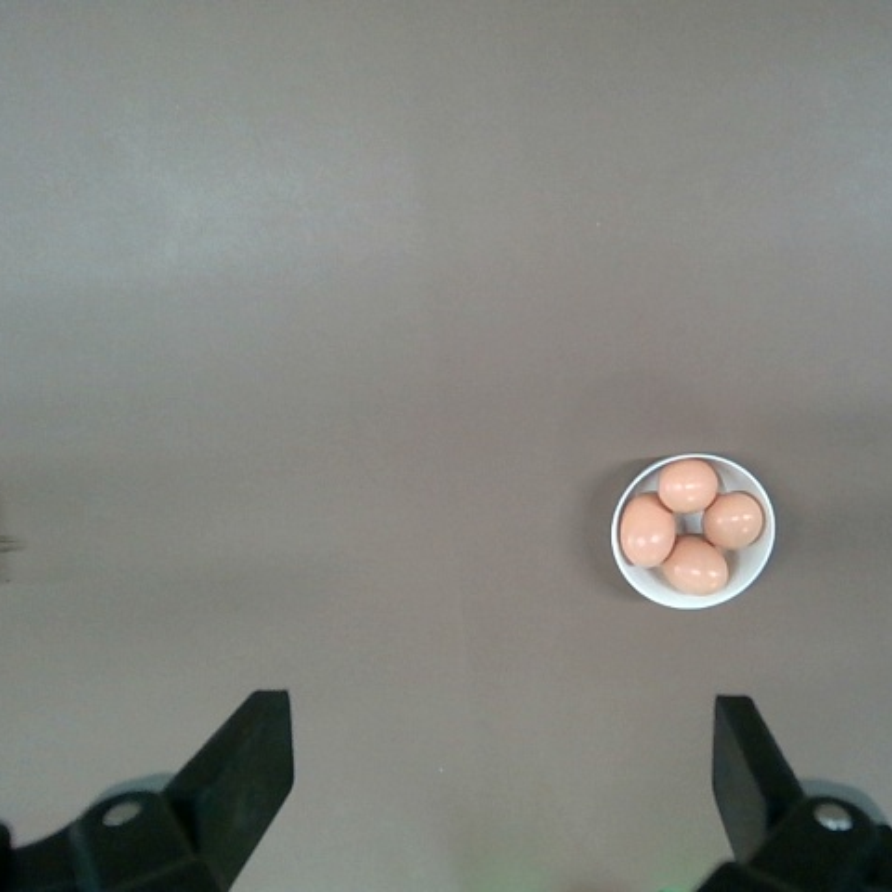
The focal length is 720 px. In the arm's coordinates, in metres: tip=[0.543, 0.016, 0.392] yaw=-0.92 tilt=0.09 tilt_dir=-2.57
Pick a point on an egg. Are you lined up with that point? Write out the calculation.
Egg: pixel (649, 524)
Where the gripper would land: (540, 421)
Error right in the picture ≈ 0.078 m
Error up in the picture ≈ -0.068 m
Picture right, in the arm's axes = (cos(yaw), sin(yaw)) = (cos(-0.92), sin(-0.92)) = (0.606, -0.796)
Picture up, in the arm's axes = (-sin(yaw), cos(yaw)) = (0.796, 0.606)
Move = error right × picture right + error up × picture up = 0.078 × (0.606, -0.796) + (-0.068) × (0.796, 0.606) = (-0.007, -0.103) m
Target = tip + move = (0.543, 0.016) + (-0.007, -0.103) = (0.536, -0.087) m
Distance to move = √((-0.007)² + (-0.103)²) = 0.103 m
Lined up (within 0.02 m)? 0.103 ≥ 0.02, so no
